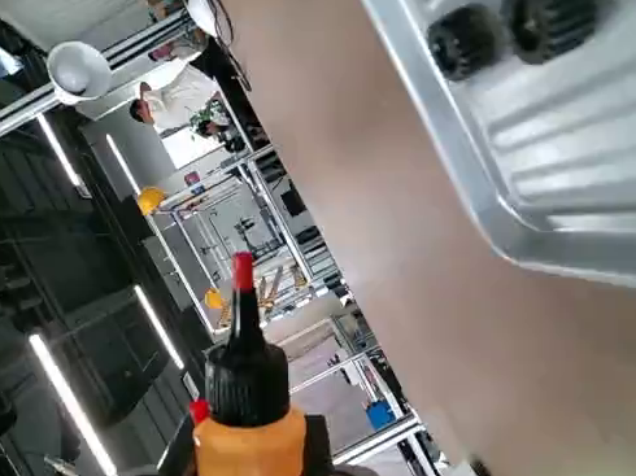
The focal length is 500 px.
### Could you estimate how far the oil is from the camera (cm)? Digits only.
12.0

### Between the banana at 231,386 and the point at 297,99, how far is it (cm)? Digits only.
Can't see any banana

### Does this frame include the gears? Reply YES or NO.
YES

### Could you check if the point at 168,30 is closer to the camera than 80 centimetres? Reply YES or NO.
NO

